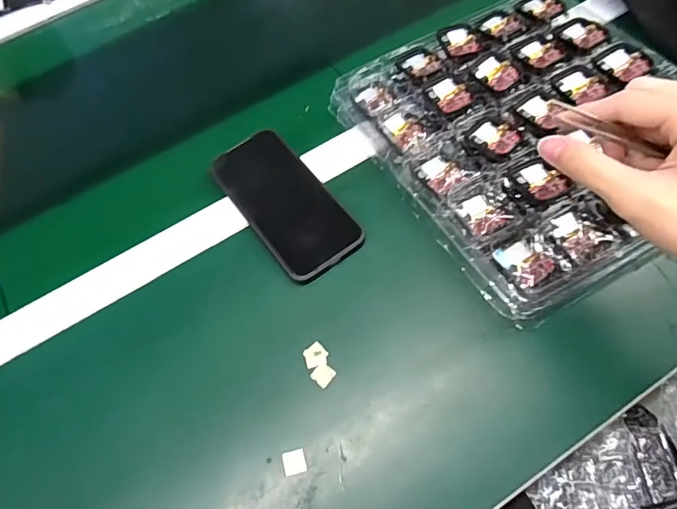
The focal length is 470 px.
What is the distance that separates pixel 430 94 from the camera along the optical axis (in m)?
0.453

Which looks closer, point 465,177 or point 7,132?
point 465,177

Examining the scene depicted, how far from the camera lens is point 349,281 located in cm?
41.1

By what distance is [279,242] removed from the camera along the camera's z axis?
0.413 metres

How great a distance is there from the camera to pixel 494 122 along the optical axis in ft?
1.430

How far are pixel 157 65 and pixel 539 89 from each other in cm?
129.6

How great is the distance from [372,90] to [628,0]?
0.982 ft

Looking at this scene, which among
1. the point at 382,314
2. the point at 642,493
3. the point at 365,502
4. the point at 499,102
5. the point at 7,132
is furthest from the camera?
the point at 7,132

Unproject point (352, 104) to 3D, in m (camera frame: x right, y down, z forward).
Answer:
(0.013, -0.150, 0.475)

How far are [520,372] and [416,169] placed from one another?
0.192 metres

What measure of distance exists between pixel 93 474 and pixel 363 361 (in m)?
0.223

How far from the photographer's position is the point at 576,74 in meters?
0.453

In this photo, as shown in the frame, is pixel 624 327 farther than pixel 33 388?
Yes

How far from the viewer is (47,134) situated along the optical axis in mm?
1300

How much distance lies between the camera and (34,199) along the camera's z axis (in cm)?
137.4

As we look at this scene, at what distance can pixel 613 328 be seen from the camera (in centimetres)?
43.6

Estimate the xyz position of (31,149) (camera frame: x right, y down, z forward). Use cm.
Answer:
(-87.2, -29.9, 129.0)

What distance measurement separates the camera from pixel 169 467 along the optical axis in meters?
0.348

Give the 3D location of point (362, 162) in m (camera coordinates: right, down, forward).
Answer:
(0.022, -0.089, 0.459)

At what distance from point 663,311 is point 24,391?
0.527 meters

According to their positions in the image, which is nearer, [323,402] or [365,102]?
[323,402]

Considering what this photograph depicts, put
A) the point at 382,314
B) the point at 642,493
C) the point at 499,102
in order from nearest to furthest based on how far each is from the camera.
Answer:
the point at 382,314 → the point at 499,102 → the point at 642,493

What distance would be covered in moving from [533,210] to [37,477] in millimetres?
441
